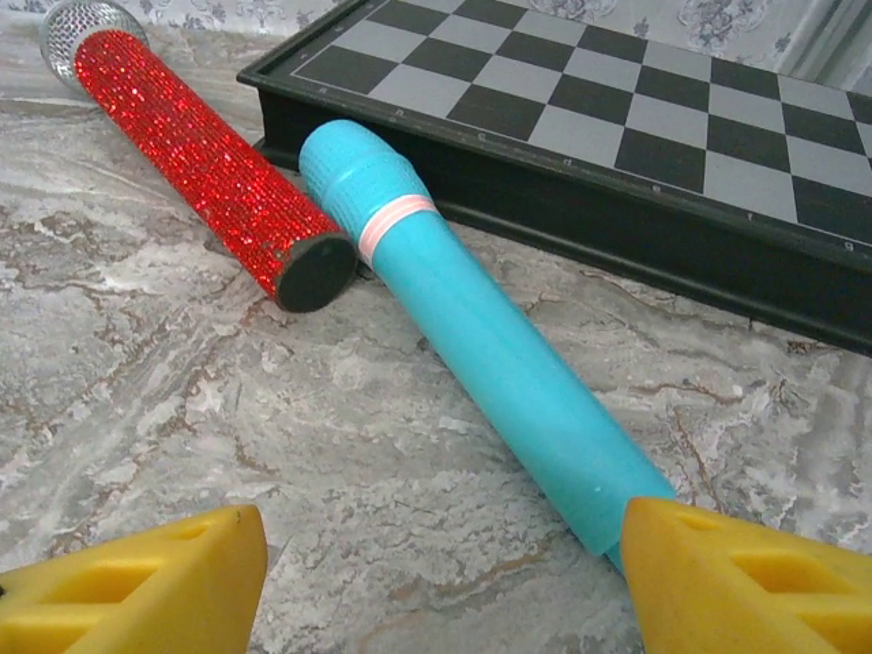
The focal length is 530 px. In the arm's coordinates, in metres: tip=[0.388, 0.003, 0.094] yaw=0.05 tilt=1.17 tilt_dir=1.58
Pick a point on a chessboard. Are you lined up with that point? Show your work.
Chessboard: at (613, 123)
Spot straight below the gripper: (418, 631)
Error right in the picture ≈ 0.090 m
Error up in the picture ≈ 0.212 m
Picture right, in the arm's axes = (cos(yaw), sin(yaw)) = (cos(0.05), sin(0.05)) = (0.999, 0.050)
Picture up, in the arm's axes = (-sin(yaw), cos(yaw)) = (-0.050, 0.999)
Move = error right × picture right + error up × picture up = 0.090 × (0.999, 0.050) + 0.212 × (-0.050, 0.999) = (0.079, 0.216) m
New position = tip + move = (0.388, 0.003) + (0.079, 0.216) = (0.467, 0.219) m
Distance to move = √(0.079² + 0.216²) = 0.230 m
Lined up (within 0.02 m)? 0.230 ≥ 0.02, so no
